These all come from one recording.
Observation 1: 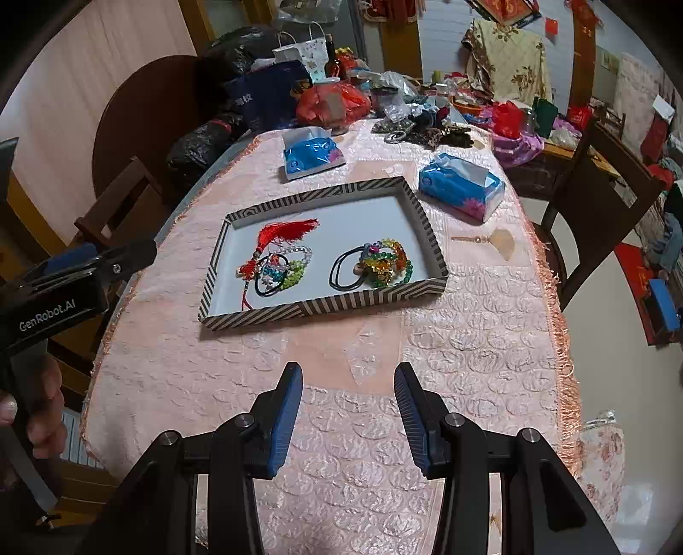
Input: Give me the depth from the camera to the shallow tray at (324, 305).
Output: Roughly 31.5 cm.
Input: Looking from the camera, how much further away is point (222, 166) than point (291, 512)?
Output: Roughly 47.1 cm.
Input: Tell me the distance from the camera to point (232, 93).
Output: Roughly 63.4 cm.
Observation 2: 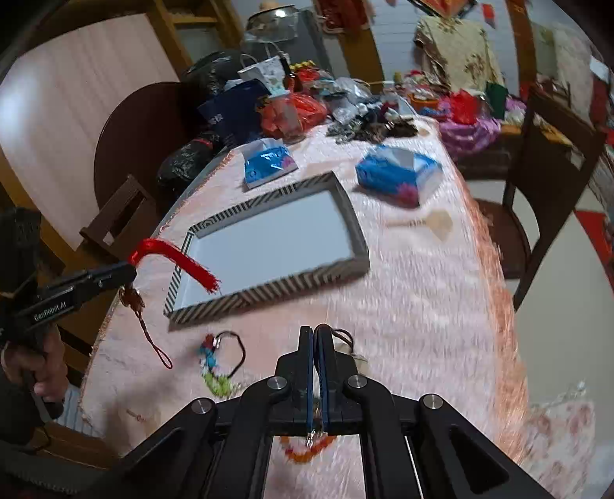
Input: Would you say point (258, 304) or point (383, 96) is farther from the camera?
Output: Point (383, 96).
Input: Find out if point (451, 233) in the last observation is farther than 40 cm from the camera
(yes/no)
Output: No.
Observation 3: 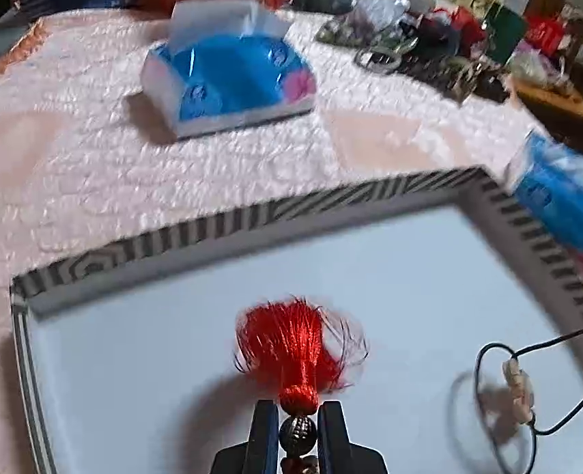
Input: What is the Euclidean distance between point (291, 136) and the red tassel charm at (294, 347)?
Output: Roughly 25.1 cm.
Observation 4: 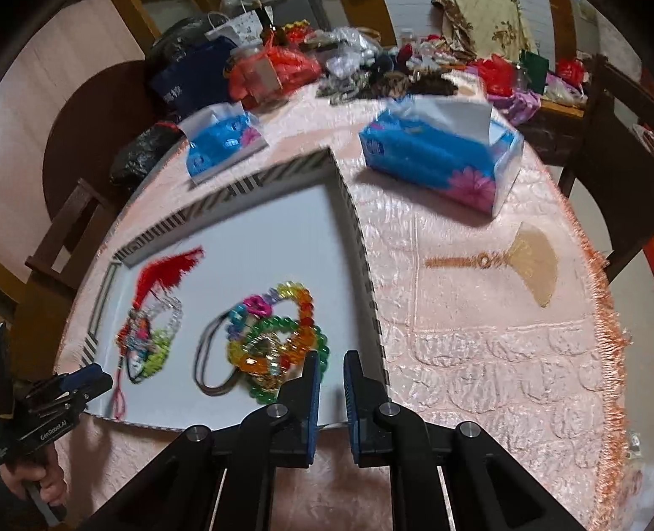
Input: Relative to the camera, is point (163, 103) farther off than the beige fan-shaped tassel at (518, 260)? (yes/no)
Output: Yes.
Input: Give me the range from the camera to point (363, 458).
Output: Roughly 5.7 cm.
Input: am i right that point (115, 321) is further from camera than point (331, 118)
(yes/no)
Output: No.
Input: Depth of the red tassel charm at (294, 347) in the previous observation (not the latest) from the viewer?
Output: Roughly 12.9 cm.
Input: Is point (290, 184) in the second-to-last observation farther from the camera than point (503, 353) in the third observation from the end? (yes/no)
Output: Yes.
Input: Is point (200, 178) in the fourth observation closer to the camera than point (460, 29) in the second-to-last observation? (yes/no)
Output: Yes.
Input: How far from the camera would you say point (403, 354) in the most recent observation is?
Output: Roughly 14.3 cm.
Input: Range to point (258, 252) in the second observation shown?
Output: Roughly 40.8 cm.
